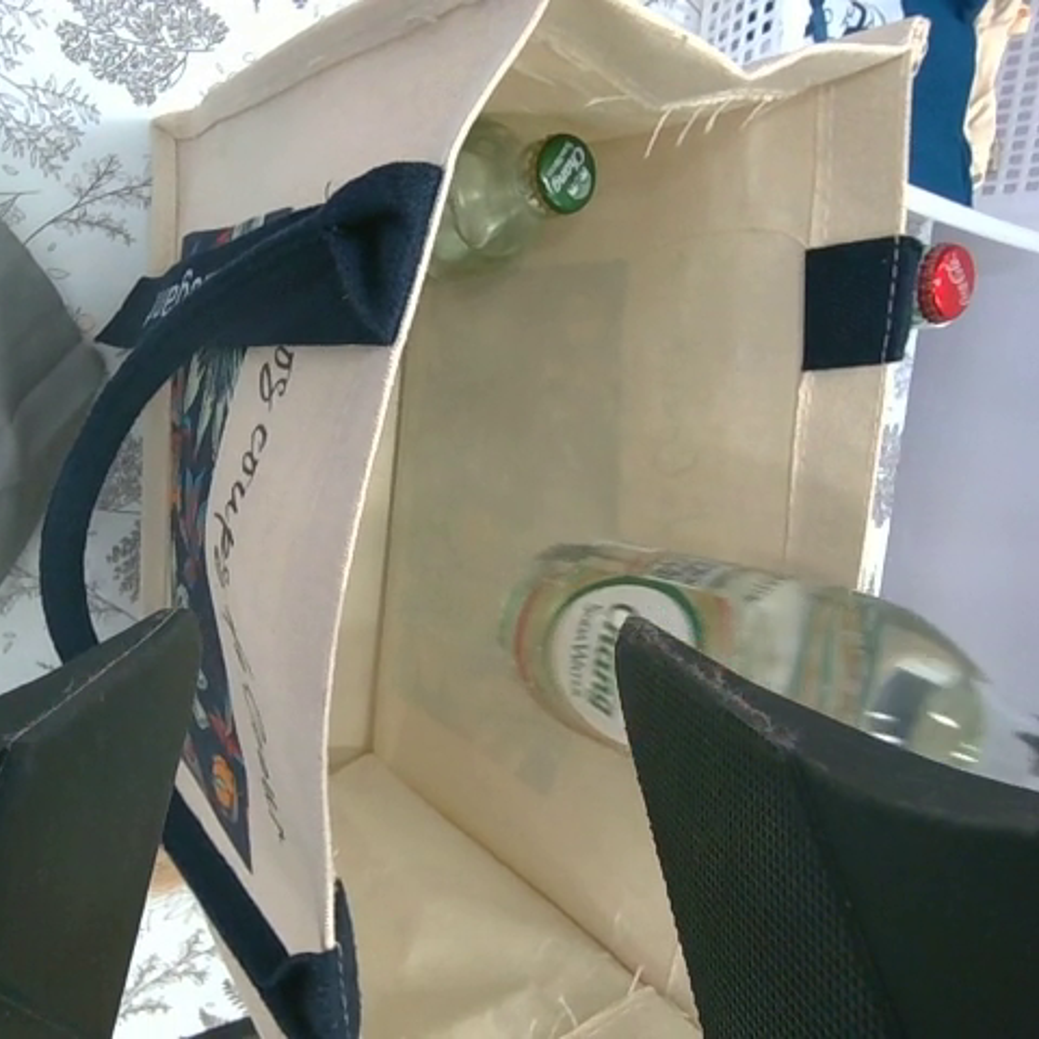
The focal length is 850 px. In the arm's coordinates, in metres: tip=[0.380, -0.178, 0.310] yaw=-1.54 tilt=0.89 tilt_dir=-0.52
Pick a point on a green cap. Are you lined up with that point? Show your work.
Green cap: at (566, 172)
Spot straight below the gripper: (258, 568)
Offset right in the image ≈ 0.137 m
Offset up in the image ≈ 0.118 m
Image right, in the arm's axes = (cos(yaw), sin(yaw)) = (cos(-1.54), sin(-1.54)) = (0.031, -1.000)
Image up, in the arm's axes = (-sin(yaw), cos(yaw)) = (1.000, 0.031)
Move = offset right · image right + offset up · image up = 0.137 · (0.031, -1.000) + 0.118 · (1.000, 0.031) = (0.122, -0.133) m
Target = tip + move = (0.380, -0.178) + (0.122, -0.133) = (0.502, -0.311) m
Length of the move = √(0.122² + (-0.133)²) = 0.180 m
Lined up (within 0.02 m)? 0.180 ≥ 0.02, so no
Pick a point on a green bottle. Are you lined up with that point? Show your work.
Green bottle: at (514, 185)
Spot straight below the gripper: (258, 568)
Offset right in the image ≈ 0.126 m
Offset up in the image ≈ 0.115 m
Image right, in the arm's axes = (cos(yaw), sin(yaw)) = (cos(-1.54), sin(-1.54)) = (0.031, -1.000)
Image up, in the arm's axes = (-sin(yaw), cos(yaw)) = (1.000, 0.031)
Move = offset right · image right + offset up · image up = 0.126 · (0.031, -1.000) + 0.115 · (1.000, 0.031) = (0.119, -0.122) m
Target = tip + move = (0.380, -0.178) + (0.119, -0.122) = (0.499, -0.300) m
Length of the move = √(0.119² + (-0.122)²) = 0.170 m
Lined up (within 0.02 m)? 0.170 ≥ 0.02, so no
